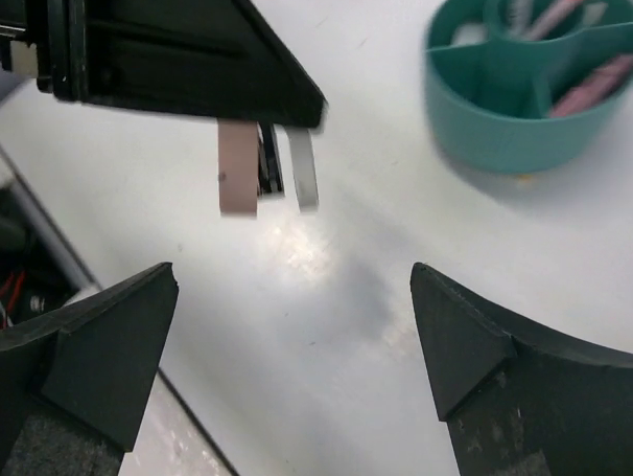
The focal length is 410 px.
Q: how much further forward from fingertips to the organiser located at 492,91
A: approximately 200mm
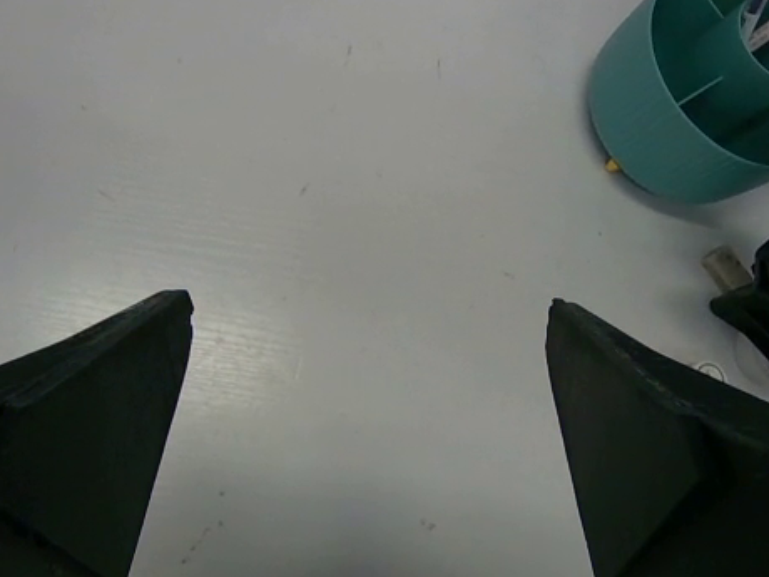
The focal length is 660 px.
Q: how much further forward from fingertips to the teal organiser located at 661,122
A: approximately 226mm
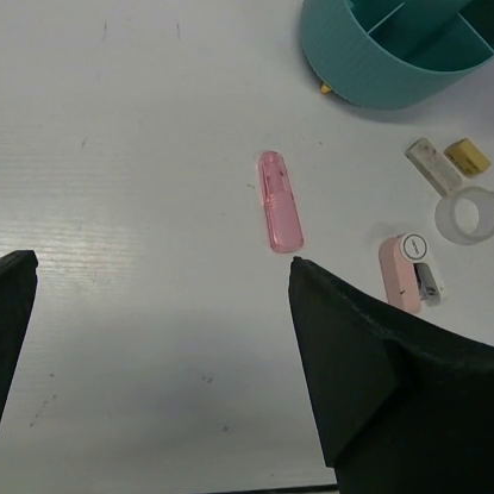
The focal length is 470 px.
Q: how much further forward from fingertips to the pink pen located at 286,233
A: approximately 147mm
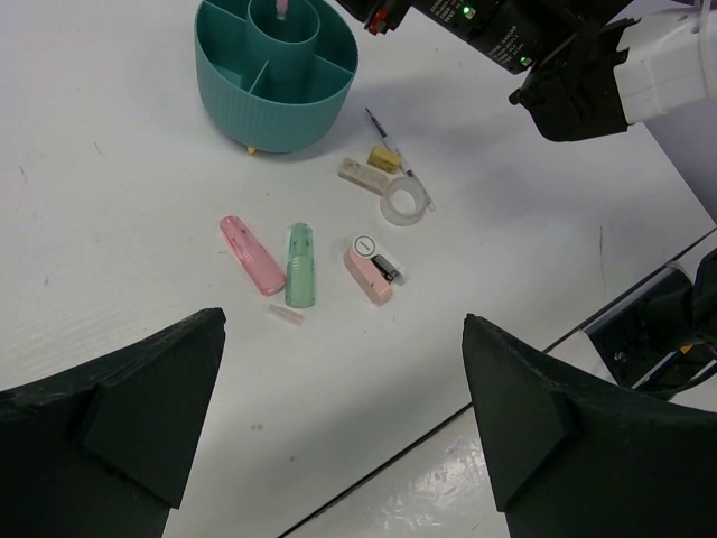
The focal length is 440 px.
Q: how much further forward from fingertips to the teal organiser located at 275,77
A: approximately 310mm
